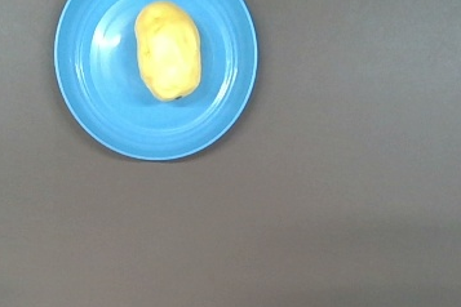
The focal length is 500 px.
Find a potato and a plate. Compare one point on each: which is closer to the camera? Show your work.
Potato: at (168, 53), depth ≈ 46.1 cm
Plate: at (105, 92), depth ≈ 51.1 cm
Depths: 46.1 < 51.1
Closer to the camera: potato
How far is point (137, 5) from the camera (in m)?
0.49
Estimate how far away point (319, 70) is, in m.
0.51
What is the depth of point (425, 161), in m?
0.53
